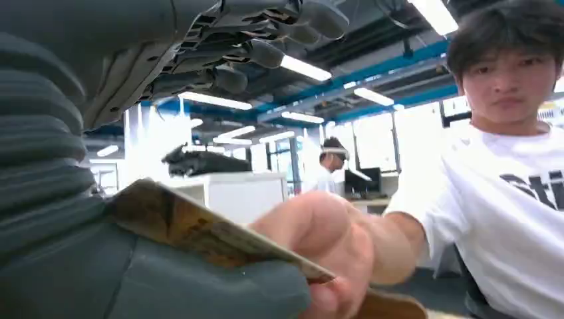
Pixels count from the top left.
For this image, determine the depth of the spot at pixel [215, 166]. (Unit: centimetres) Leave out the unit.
62.2
